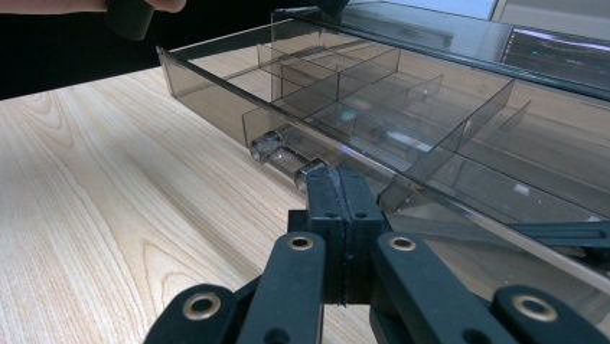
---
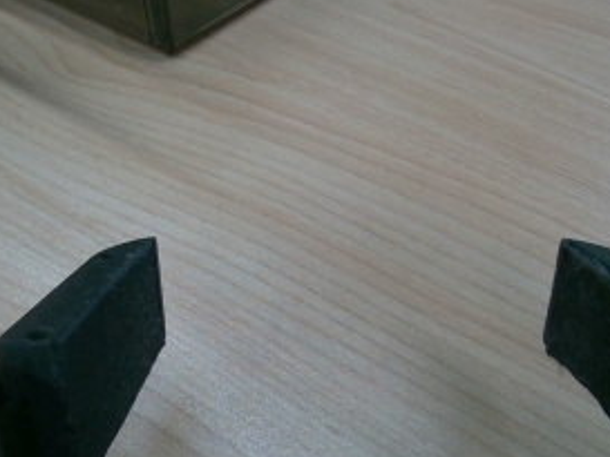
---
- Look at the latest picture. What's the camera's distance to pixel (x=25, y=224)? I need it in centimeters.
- 14.0 centimetres.
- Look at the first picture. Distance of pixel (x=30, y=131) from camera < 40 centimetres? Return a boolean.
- True
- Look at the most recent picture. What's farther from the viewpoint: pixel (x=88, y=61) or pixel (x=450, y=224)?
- Pixel (x=88, y=61).
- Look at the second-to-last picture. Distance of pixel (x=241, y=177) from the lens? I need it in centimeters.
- 23.5 centimetres.
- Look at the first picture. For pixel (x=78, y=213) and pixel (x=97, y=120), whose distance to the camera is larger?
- Pixel (x=97, y=120).
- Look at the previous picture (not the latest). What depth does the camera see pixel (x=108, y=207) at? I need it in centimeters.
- 20.5 centimetres.
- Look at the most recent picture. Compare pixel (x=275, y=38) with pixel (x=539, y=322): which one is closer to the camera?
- Pixel (x=539, y=322).
